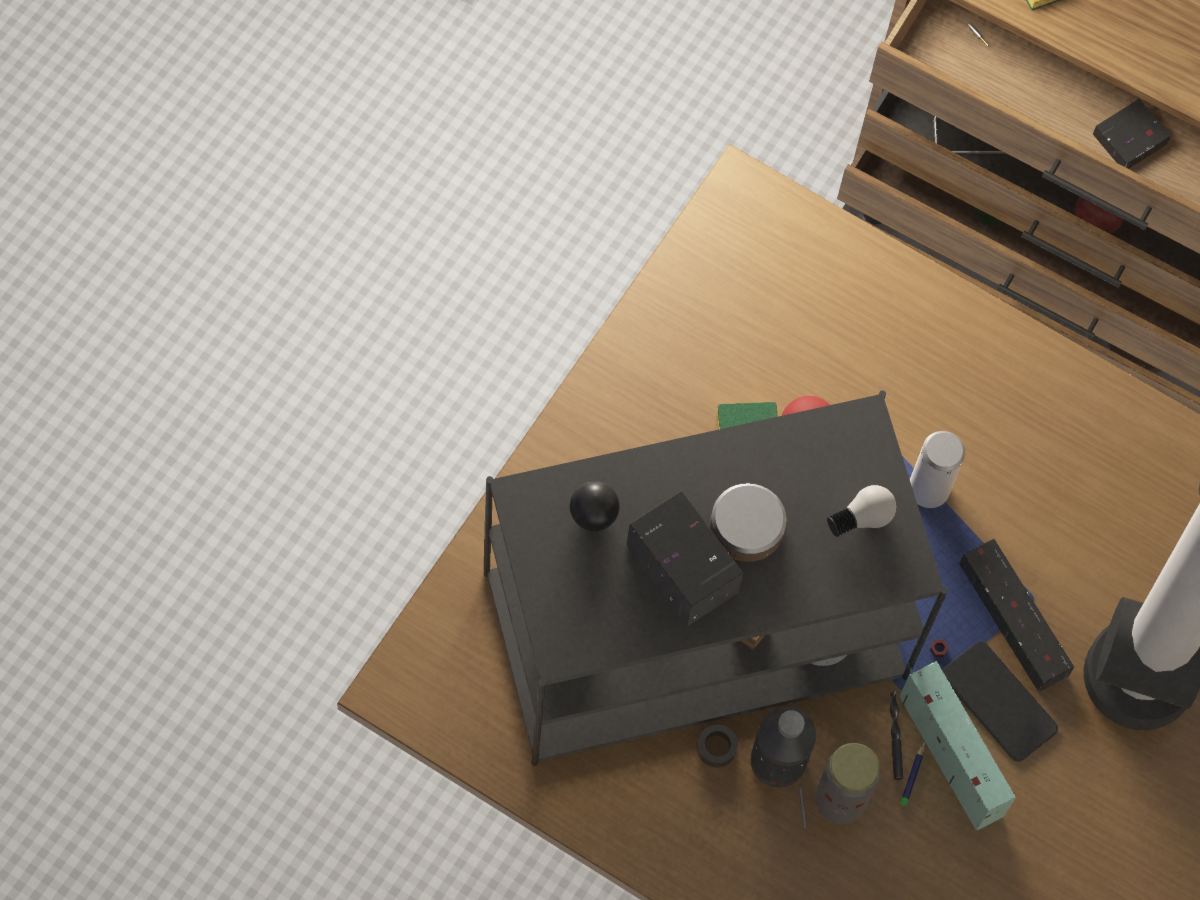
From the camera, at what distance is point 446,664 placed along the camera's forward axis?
12.104 feet

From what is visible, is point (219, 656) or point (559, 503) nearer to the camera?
point (559, 503)

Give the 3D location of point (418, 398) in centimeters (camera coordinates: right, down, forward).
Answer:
(-29.1, -8.3, 482.2)

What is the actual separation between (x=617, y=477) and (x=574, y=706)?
10.89 inches

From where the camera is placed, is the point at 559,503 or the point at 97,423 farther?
the point at 97,423

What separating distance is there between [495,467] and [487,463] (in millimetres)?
14

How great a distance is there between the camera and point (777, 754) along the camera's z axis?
3.546 meters

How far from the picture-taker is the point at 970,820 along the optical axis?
3.642 metres

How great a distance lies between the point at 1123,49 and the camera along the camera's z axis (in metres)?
4.393

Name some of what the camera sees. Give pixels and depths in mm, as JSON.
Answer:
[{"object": "box", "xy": [684, 558], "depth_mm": 3343}, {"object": "phone", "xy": [1000, 701], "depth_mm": 3694}]

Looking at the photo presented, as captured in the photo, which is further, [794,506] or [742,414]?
[742,414]

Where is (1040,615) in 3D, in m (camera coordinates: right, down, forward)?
(0.543, 0.204, 3.708)

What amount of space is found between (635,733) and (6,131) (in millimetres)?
1883

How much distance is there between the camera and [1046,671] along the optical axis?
144.91 inches

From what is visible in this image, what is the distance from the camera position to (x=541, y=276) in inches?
193.47

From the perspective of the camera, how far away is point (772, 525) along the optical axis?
3.399 meters

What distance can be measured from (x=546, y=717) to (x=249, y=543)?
1323 millimetres

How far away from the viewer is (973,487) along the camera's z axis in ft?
12.502
